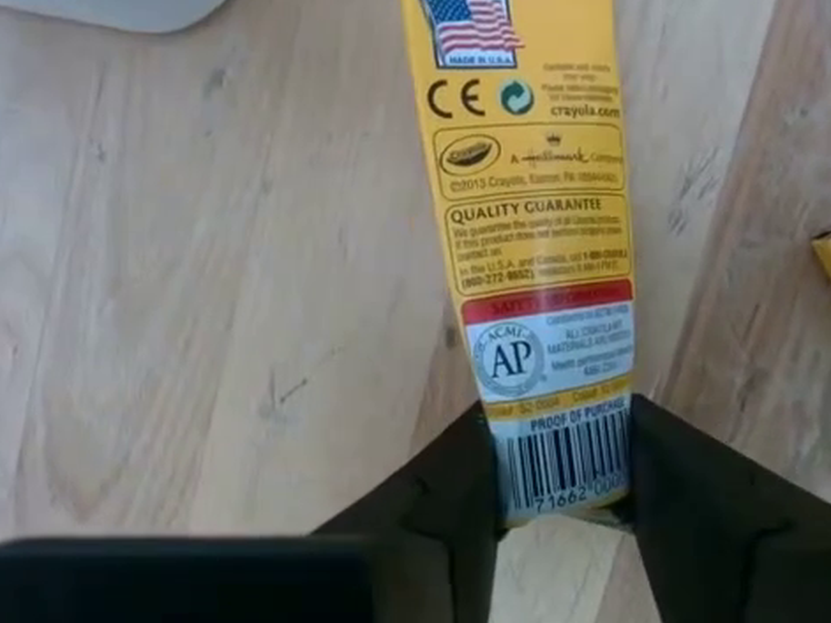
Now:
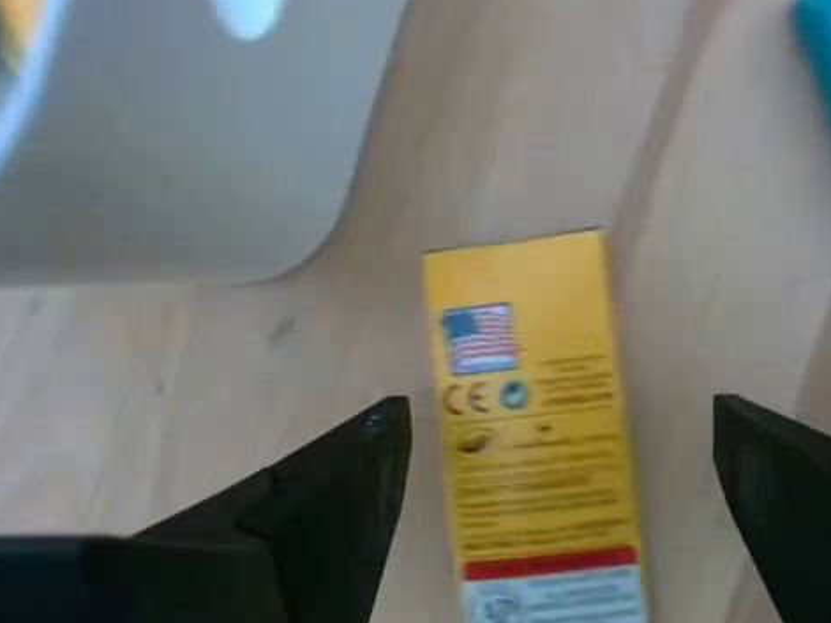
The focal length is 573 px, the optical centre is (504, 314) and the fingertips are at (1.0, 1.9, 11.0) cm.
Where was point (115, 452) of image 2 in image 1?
[68, 227]
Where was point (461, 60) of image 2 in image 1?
out of view
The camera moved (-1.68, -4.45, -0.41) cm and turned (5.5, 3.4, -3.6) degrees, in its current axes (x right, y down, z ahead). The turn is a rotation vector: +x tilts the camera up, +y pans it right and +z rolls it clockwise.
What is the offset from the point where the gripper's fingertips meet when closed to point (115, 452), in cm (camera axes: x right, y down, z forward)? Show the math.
In image 1: (68, 227)
Lens distortion: small
With the camera's turn undone = (68, 227) rotated by (-5.5, -3.4, 3.6) degrees = (23, 251)
Disparity in y = 251 - 452 = -201 px
Pixels from centre = 251 - 314 = -63 px
Depth = (focal length × move down - pixels from centre × move ahead) / disparity = (573 × (-4.45) - (-63) × (-0.41)) / (-201) = (-2549.85 - 25.83) / (-201) = -2575.68 / (-201) = 12.8 cm
Right of the camera = (x - centre x) × depth / focal length = (115 - 504) × 12.8 / 573 = -8.7 cm
Down from the camera = (y - centre y) × depth / focal length = (452 - 314) × 12.8 / 573 = 3.1 cm
From the fingertips = (right, down, depth) - fingertips = (-8.7, 3.1, 12.8) - (1.0, 1.9, 11.0) = (-9.7, 1.2, 1.8) cm
Would closing now pinch that exact spot? no
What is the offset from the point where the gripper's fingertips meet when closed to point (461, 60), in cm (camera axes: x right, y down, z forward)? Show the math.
In image 1: out of view, so can't triangulate
Depth ≈ 11.9 cm
Right of the camera = (x - centre x) × depth / focal length = (461 - 504) × 11.9 / 573 = -0.9 cm
Down from the camera = (y - centre y) × depth / focal length = (60 - 314) × 11.9 / 573 = -5.3 cm
From the fingertips = (right, down, depth) - fingertips = (-0.9, -5.3, 11.9) - (1.0, 1.9, 11.0) = (-1.9, -7.2, 0.9) cm
Would closing now pinch that exact spot? no
